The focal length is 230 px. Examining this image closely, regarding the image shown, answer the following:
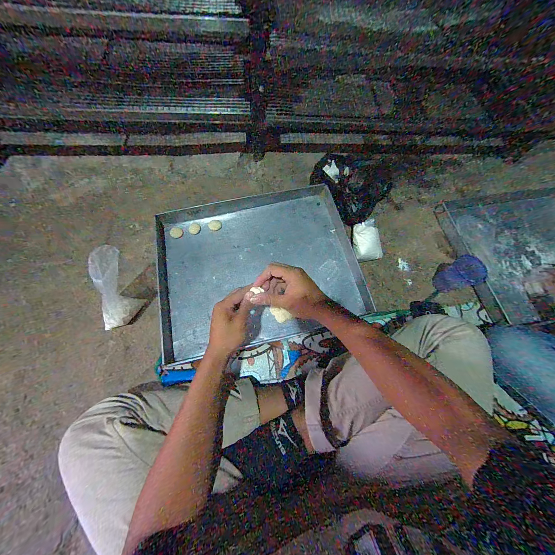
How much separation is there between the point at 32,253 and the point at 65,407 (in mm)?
424

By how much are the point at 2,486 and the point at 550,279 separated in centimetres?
137.7

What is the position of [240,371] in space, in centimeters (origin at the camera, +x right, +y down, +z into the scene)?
(-8.6, 21.9, 54.6)

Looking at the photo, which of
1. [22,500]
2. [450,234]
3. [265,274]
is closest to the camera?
[265,274]

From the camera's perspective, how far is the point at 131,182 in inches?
30.81

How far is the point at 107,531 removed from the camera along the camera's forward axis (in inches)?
13.36

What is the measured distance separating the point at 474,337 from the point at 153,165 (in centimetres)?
100.1

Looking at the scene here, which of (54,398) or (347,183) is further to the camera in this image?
(347,183)

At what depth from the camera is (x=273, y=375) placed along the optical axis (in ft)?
1.832

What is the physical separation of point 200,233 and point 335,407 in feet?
1.830

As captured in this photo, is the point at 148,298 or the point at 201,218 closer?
the point at 148,298

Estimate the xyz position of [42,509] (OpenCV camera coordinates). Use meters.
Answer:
(-0.464, 0.459, 0.463)

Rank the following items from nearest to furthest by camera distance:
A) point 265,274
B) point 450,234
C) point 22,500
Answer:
point 265,274
point 22,500
point 450,234

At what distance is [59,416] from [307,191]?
33.48 inches

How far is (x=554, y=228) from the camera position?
51.2 centimetres

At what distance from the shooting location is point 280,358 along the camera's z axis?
0.574 m

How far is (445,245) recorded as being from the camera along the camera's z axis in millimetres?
750

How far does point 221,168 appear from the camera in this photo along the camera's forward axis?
819mm

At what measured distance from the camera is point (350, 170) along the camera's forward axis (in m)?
0.736

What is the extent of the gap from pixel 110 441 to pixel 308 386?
334mm

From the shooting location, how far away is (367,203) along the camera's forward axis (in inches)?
27.57

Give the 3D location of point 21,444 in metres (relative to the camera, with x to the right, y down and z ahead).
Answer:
(-0.542, 0.353, 0.496)
